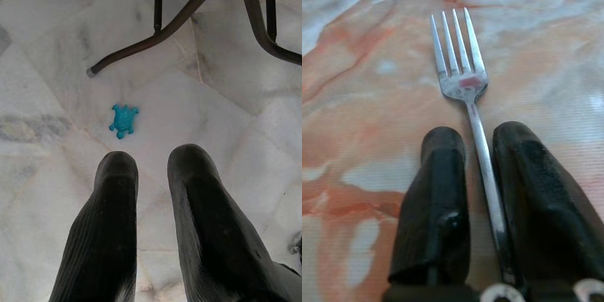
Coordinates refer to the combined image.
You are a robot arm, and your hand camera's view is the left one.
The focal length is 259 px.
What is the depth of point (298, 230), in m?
0.605
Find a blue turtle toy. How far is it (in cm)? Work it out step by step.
Location: (124, 120)
Endpoints: (118, 138), (126, 105)
Span in pixels = sqrt((126 - 118)^2 + (138 - 105)^2) = 34 px
Real span ≈ 9.2 cm
Depth = focal length * real span / span in pixels = 259 * 9.2 / 34 = 70.1 cm
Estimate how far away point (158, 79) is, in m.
0.679
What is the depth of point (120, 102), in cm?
69.1
